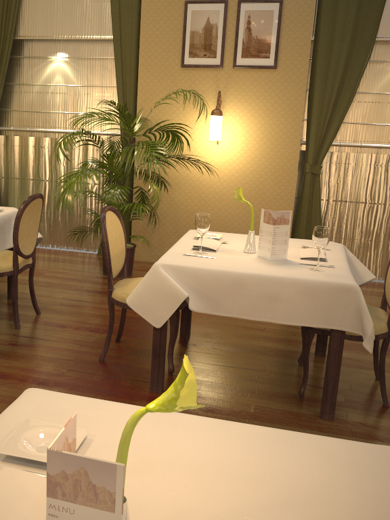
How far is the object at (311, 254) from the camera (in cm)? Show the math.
Endpoints: (299, 253), (326, 255)
True span ≈ 15.8 cm
Span in the image = √((326 − 299)² + (255 − 253)²) = 27 px
Focal length ≈ 600 px
Depth = focal length × true span / span in the image = 600 × 15.8 / 27 = 351.1 cm
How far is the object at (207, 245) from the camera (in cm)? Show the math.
Endpoints: (192, 243), (221, 244)
True span ≈ 17.0 cm
Span in the image = √((221 − 192)² + (244 − 243)²) = 29 px
Depth = focal length × true span / span in the image = 600 × 17.0 / 29 = 351.7 cm
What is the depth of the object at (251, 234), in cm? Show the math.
Endpoints: (240, 187), (252, 253)
True span ≈ 39.5 cm
Span in the image = √((252 − 240)² + (253 − 187)²) = 67 px
Depth = focal length × true span / span in the image = 600 × 39.5 / 67 = 353.7 cm
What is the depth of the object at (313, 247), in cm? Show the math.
Endpoints: (300, 247), (331, 249)
True span ≈ 18.5 cm
Span in the image = √((331 − 300)² + (249 − 247)²) = 31 px
Depth = focal length × true span / span in the image = 600 × 18.5 / 31 = 358.1 cm
